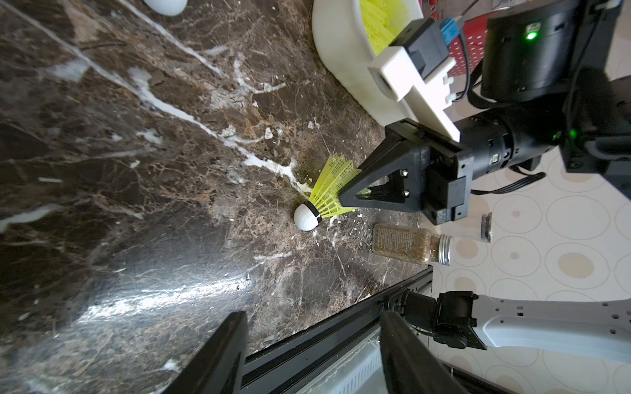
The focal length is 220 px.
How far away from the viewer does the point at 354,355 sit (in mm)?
333

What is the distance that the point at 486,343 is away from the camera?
1.238ft

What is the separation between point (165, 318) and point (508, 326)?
1.546 feet

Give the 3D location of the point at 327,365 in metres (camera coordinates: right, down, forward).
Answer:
(0.020, 0.207, 0.287)

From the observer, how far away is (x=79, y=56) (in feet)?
0.371

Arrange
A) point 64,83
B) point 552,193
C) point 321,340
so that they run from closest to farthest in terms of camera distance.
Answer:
point 64,83 → point 321,340 → point 552,193

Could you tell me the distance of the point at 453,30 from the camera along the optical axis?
0.166 metres

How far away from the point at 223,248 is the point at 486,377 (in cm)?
86.0

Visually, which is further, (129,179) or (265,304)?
(265,304)

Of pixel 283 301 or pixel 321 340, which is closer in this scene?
pixel 283 301

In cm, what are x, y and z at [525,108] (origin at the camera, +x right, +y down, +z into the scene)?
(18.5, -7.1, 19.0)

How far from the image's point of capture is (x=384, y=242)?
1.198ft

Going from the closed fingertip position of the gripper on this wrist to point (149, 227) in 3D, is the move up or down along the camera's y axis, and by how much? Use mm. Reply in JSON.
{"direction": "up", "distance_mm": 32}

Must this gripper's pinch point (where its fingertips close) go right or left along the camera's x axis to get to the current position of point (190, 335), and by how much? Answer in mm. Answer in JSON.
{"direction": "left", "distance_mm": 88}

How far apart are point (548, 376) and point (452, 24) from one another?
0.843 m

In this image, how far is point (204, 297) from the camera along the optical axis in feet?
0.546

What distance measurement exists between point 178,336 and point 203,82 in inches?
6.69

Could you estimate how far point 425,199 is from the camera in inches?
8.14

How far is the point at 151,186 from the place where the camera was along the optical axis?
0.456ft

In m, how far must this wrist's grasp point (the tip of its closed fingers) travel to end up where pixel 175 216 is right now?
0.114

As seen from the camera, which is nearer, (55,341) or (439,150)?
(55,341)

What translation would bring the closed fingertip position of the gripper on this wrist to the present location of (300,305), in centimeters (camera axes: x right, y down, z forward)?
(-1.3, 6.4, 15.3)

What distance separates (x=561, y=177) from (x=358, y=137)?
2.134ft

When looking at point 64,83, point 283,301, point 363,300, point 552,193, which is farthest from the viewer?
point 552,193

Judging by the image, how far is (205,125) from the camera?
0.532ft

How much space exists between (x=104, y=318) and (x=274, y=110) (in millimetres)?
184

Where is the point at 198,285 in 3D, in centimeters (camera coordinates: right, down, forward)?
(-8.4, 6.1, 16.3)
